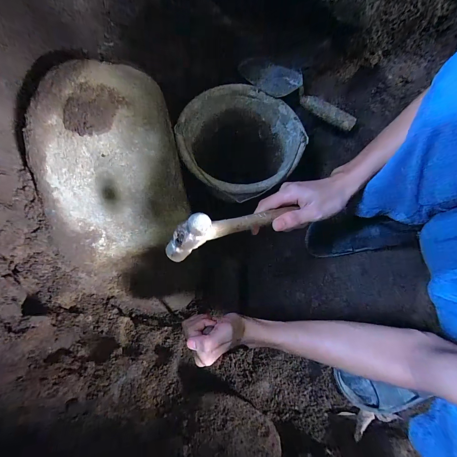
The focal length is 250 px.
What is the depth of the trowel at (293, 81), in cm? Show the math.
Edge pixels: (239, 64), (356, 121)
Actual size ≈ 27.8 cm
Apparent size = √((356 − 239)² + (121 − 64)²) = 130 px
Depth = focal length × actual size / apparent size = 250 × 27.8 / 130 = 53.5 cm
